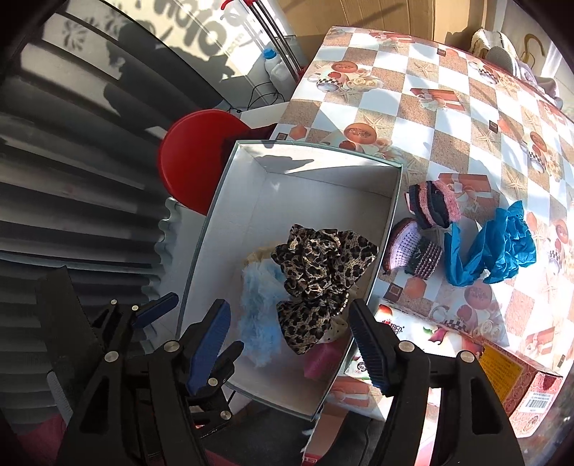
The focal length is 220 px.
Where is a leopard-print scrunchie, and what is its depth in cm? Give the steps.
Location: (319, 272)
Edges: (279, 325), (339, 231)
Size in the image = sqrt((339 - 279)**2 + (325 - 231)**2) = 112 px
True size ~ 10.8 cm
Depth = focal length * true size / size in the image = 220 * 10.8 / 112 = 21.2 cm
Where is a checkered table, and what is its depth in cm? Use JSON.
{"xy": [448, 118], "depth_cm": 24.8}
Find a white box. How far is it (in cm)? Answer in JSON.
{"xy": [222, 200], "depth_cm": 27.1}
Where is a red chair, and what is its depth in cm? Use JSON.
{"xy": [190, 157], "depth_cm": 55.2}
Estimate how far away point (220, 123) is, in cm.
55.7
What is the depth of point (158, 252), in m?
1.092
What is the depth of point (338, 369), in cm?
18.4
